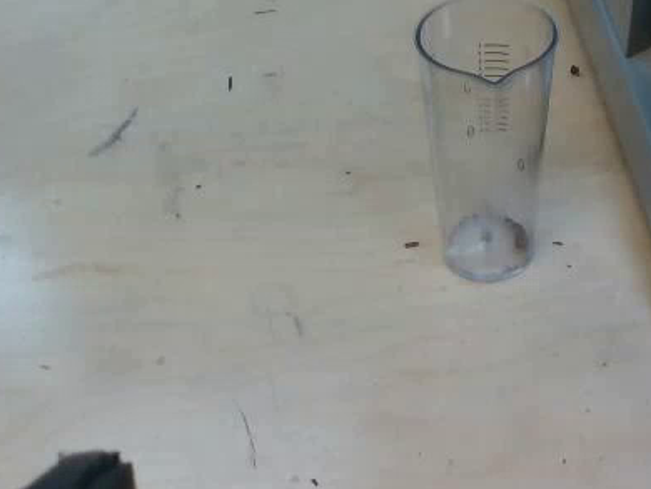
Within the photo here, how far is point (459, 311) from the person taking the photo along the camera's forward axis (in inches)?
16.76

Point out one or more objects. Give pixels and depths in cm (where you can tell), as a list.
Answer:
- wooden table (171,249): 47.5 cm
- clear measuring glass (486,141)

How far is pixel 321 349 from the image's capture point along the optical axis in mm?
421

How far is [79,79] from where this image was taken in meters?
0.581

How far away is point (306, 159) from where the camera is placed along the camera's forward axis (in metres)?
0.510

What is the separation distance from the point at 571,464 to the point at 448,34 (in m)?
0.169

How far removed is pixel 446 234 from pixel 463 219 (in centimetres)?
1.7

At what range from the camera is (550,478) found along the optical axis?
363 millimetres

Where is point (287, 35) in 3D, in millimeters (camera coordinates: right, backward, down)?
(-21, -589, -119)

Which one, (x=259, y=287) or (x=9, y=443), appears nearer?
(x=9, y=443)

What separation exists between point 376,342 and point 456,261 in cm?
5.2

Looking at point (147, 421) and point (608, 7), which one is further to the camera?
point (608, 7)

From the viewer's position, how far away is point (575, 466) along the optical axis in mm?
365

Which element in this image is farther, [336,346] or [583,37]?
[583,37]

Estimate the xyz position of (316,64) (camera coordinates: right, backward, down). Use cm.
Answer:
(-0.5, -56.7, -9.9)

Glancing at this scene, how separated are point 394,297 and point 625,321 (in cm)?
9.8

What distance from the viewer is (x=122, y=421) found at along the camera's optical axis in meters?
0.408

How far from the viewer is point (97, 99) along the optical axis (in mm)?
566
